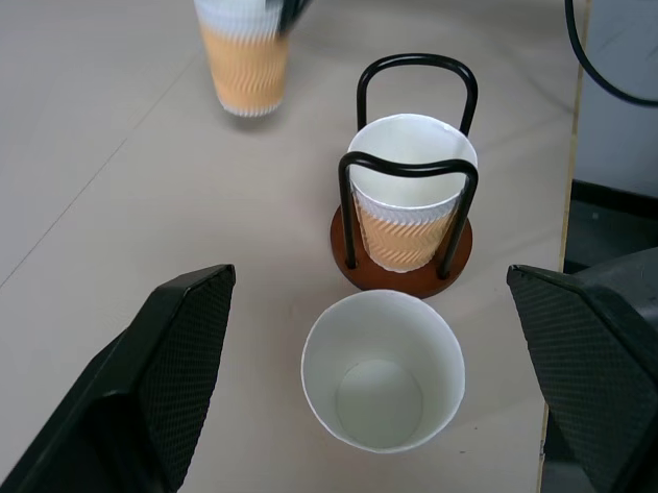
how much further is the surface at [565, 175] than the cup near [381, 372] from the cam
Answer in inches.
2.8 inches

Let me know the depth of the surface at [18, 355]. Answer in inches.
11.4 inches

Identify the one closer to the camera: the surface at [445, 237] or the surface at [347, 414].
The surface at [347, 414]

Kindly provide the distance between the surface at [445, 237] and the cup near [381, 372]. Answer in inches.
4.2 inches

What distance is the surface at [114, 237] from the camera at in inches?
13.2 inches

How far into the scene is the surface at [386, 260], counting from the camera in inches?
10.7 inches

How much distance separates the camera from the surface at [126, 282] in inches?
12.3 inches

